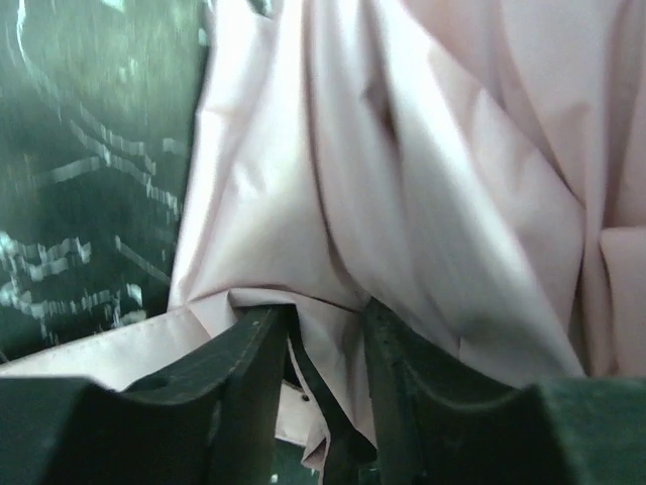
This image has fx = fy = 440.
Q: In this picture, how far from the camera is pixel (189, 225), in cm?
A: 14 centimetres.
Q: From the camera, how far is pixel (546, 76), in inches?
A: 5 inches.
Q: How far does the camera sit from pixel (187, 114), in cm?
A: 13 centimetres.
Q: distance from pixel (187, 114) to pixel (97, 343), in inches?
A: 3 inches.
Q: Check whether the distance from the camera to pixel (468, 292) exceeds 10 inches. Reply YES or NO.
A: NO.
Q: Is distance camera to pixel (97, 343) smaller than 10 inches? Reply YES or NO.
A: YES.
